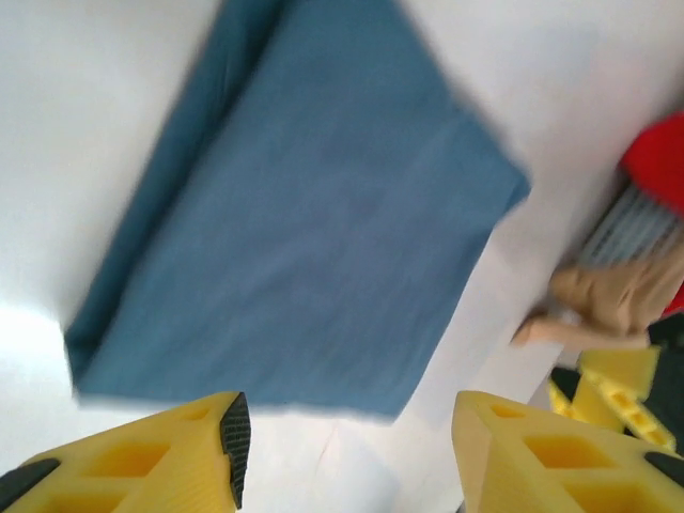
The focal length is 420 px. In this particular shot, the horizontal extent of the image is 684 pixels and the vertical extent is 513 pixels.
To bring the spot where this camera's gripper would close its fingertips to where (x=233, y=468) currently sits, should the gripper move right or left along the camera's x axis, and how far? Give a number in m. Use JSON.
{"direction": "left", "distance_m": 0.024}

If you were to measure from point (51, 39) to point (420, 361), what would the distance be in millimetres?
272

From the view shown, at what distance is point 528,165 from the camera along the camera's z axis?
0.36 metres

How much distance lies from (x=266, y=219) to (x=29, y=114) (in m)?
0.10

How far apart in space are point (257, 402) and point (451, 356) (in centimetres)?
25.6

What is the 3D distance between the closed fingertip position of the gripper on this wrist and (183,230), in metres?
0.11

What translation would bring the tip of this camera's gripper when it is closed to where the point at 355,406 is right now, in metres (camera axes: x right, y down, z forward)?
(0.007, 0.067, 0.189)

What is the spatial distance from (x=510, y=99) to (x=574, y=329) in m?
0.29

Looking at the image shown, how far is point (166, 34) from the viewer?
0.522 feet

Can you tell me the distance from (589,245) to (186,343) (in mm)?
499

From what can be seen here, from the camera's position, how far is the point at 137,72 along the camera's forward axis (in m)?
0.16

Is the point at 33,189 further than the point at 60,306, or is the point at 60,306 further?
the point at 60,306

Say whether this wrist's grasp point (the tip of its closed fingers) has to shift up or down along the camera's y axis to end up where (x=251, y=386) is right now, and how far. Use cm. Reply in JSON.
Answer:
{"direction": "down", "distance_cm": 3.4}

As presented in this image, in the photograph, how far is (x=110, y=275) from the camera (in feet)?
0.60

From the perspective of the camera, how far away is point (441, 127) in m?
0.24

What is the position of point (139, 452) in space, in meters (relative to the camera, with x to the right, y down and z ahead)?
(-0.035, 0.034, 0.073)

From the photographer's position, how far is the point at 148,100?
16.5 centimetres

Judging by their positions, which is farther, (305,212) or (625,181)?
(625,181)

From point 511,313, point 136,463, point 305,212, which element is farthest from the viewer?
point 511,313

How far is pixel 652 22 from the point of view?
392 millimetres

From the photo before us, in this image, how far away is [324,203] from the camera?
0.21m

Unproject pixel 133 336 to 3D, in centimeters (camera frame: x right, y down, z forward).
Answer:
(-8.8, 3.4, 17.5)

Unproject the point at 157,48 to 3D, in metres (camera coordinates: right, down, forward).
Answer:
(-0.071, -0.079, 0.159)

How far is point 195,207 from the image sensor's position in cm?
17.3

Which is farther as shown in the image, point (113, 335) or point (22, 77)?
point (113, 335)

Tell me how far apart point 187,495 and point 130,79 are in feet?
0.50

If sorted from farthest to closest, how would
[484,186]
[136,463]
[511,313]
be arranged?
[511,313], [484,186], [136,463]
